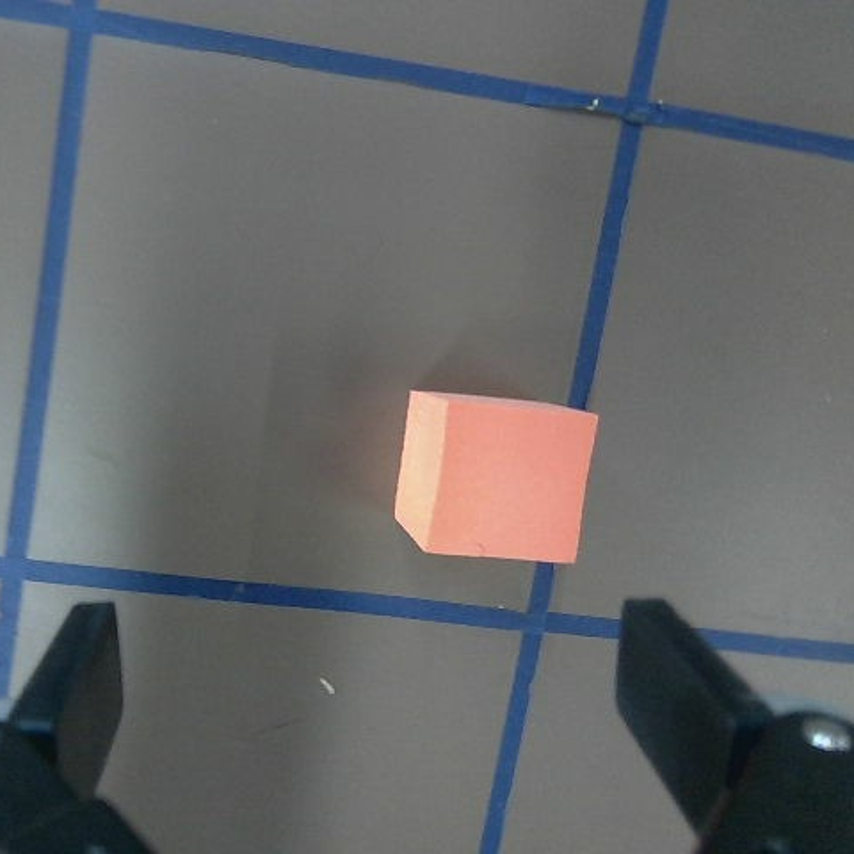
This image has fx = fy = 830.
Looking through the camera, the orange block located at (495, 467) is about 324mm away.
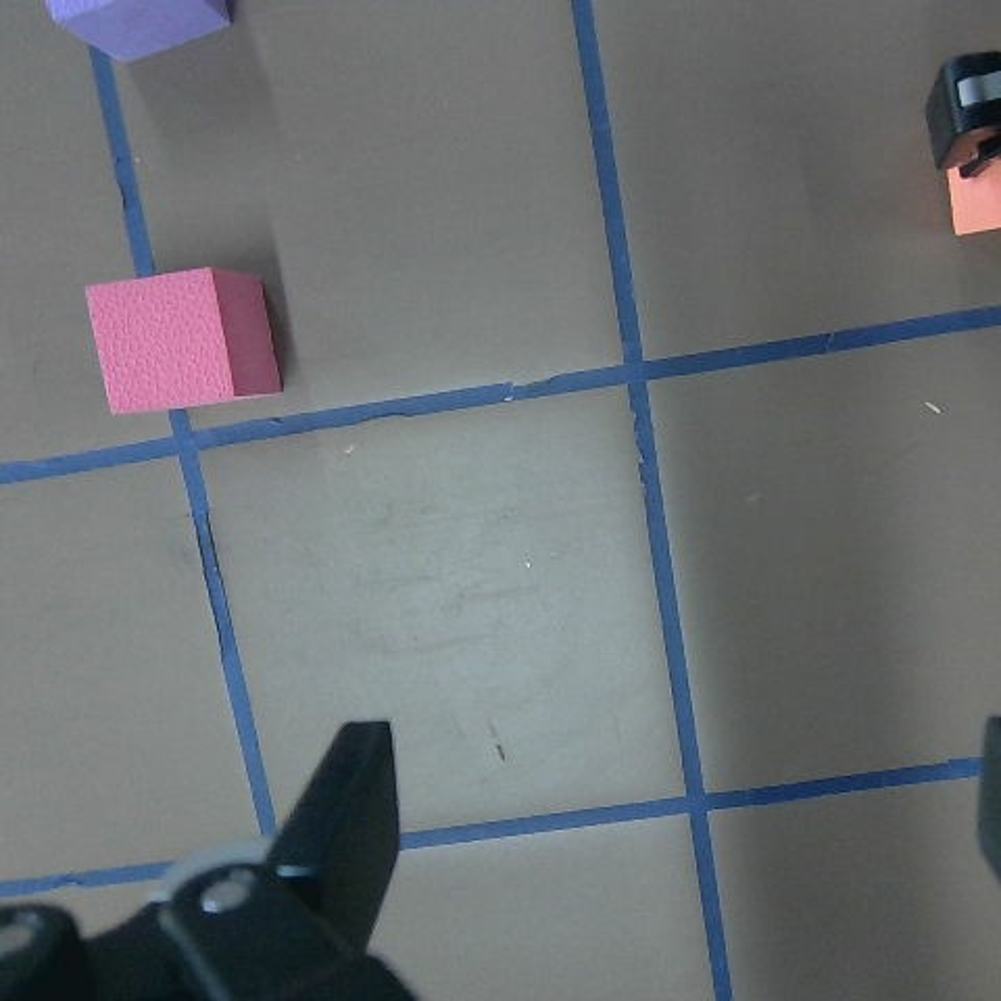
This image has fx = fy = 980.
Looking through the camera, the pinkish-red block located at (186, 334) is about 447mm away.
